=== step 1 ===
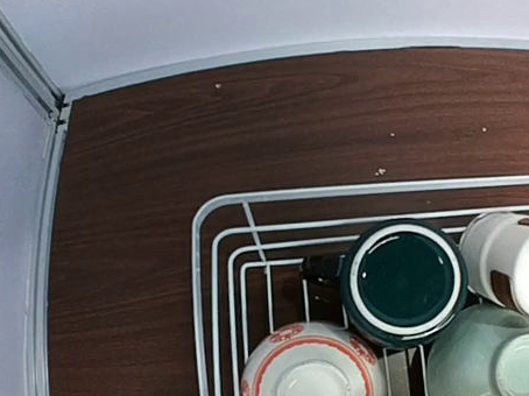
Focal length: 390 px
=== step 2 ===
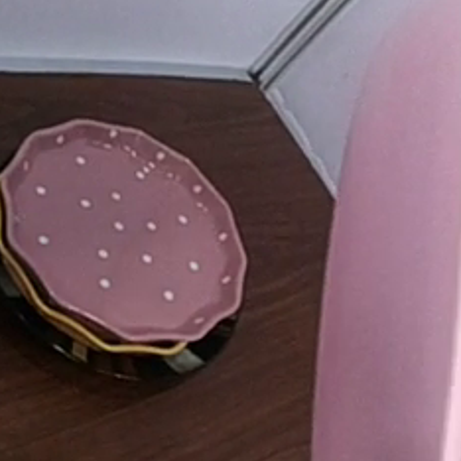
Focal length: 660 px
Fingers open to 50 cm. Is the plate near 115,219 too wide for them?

No.

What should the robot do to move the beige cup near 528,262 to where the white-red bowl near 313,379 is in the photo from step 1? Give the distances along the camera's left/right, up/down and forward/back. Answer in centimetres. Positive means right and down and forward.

-13.8, +7.3, +1.4

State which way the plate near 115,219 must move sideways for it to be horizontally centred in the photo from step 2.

right

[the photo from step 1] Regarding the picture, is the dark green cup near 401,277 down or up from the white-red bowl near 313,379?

up

